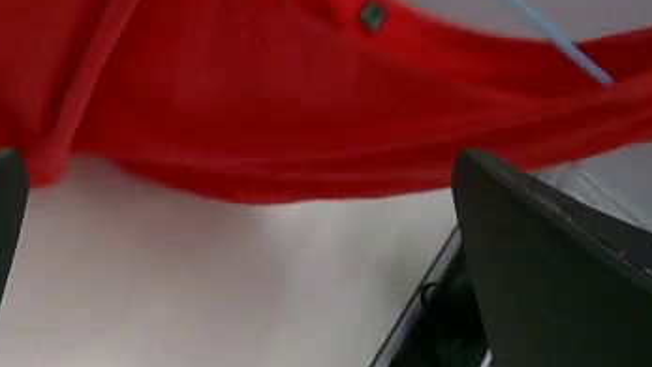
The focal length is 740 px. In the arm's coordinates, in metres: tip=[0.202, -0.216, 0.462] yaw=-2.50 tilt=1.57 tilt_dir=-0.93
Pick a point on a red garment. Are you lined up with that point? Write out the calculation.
Red garment: pixel (162, 25)
Where the gripper would land if lowered straight down: below the picture
Offset right in the picture: about 0.026 m
Offset up in the picture: about 0.237 m
Picture right, in the arm's axes = (cos(yaw), sin(yaw)) = (cos(-2.50), sin(-2.50)) = (-0.801, -0.598)
Picture up, in the arm's axes = (-sin(yaw), cos(yaw)) = (0.598, -0.801)
Move = offset right * picture right + offset up * picture up = 0.026 * (-0.801, -0.598) + 0.237 * (0.598, -0.801) = (0.121, -0.205) m
New position = tip + move = (0.202, -0.216) + (0.121, -0.205) = (0.323, -0.421) m
Distance to move = sqrt(0.121^2 + (-0.205)^2) = 0.238 m
Lined up (within 0.02 m)? 0.238 >= 0.02, so no
